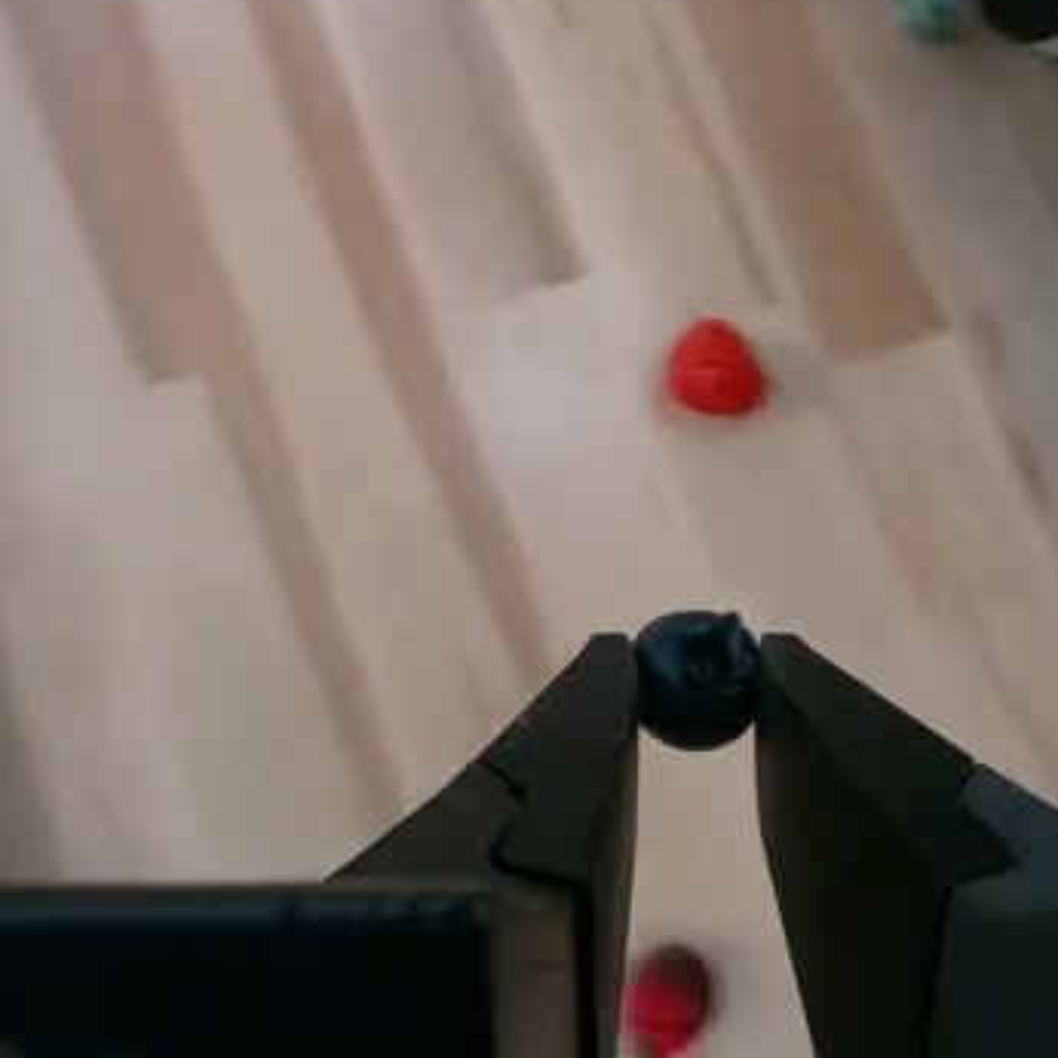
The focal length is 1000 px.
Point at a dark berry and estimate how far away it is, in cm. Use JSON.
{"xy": [697, 682], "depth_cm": 10.2}
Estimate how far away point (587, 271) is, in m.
0.263
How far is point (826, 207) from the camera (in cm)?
27.8
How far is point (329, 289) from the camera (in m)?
0.252
